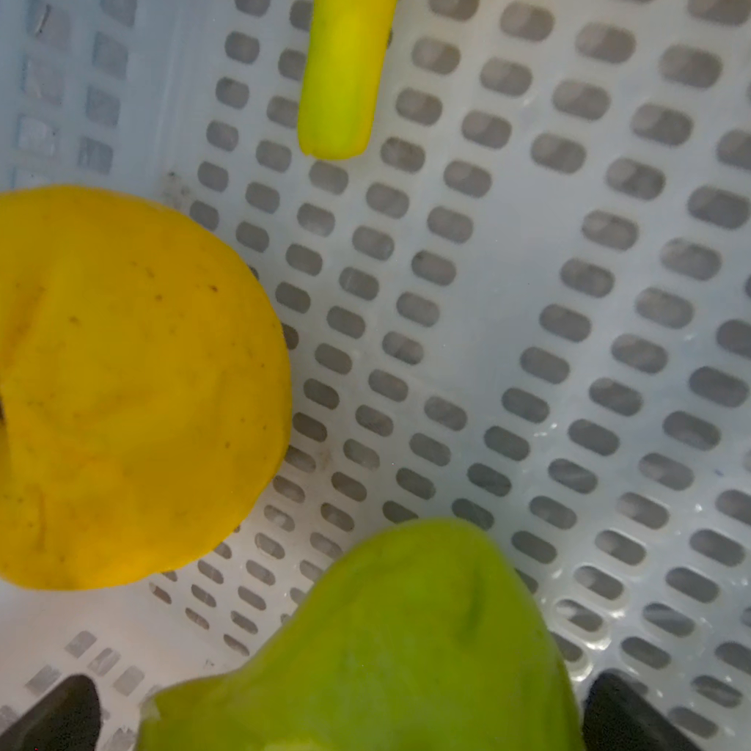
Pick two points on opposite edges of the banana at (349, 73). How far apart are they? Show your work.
Physical size: about 1.6 cm
Edge pixels: (305, 68), (381, 78)
Size in the image = sqrt((381 - 305)^2 + (78 - 68)^2) = 77 px
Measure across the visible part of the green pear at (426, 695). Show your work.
Physical size: about 8.1 cm
Edge pixels: (155, 695), (573, 695)
Size in the image = 573 - 155 = 418 px
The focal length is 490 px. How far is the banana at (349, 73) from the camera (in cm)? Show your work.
Distance = focal length * physical size / size in the image = 490 * 1.6 / 77 = 10.2 cm
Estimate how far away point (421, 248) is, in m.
0.11
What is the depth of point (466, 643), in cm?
8.8
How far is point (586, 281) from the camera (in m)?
0.10
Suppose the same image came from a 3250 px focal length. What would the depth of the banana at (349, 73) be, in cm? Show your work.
Distance = focal length * physical size / size in the image = 3250 * 1.6 / 77 = 67.5 cm
